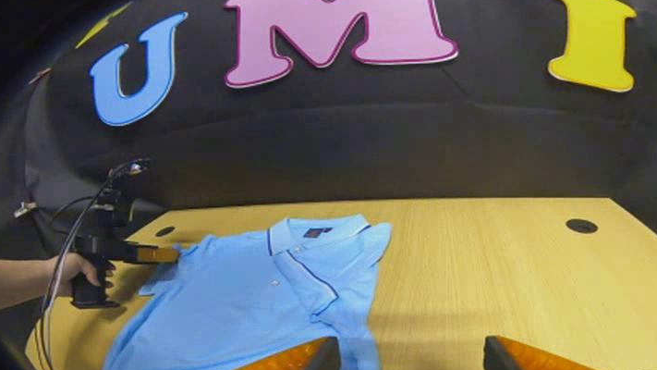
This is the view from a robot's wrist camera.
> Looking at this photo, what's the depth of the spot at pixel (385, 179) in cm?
about 54.2 cm
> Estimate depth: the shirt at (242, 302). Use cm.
about 32.8 cm
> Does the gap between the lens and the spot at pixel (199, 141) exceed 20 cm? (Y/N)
Y
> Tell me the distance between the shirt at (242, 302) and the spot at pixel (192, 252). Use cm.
about 24.4 cm
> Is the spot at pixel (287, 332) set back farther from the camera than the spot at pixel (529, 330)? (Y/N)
Y
